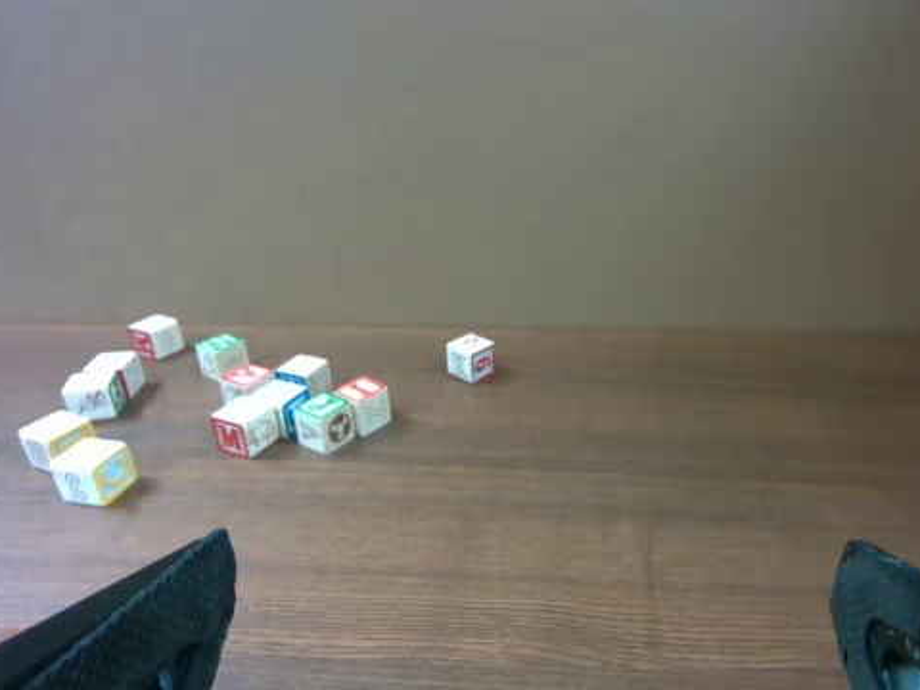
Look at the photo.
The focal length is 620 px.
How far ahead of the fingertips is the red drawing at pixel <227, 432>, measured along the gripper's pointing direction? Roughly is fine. 0.29m
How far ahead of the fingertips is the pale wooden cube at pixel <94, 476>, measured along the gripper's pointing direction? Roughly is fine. 0.23m
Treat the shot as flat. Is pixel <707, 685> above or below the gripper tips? below
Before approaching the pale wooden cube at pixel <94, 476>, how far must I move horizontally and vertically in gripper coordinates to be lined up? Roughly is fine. 0.27m left, 0.16m down
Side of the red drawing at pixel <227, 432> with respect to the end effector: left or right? left
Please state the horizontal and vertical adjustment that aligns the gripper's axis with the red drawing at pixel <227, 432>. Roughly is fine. 0.21m left, 0.16m down
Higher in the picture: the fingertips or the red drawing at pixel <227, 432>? the red drawing at pixel <227, 432>
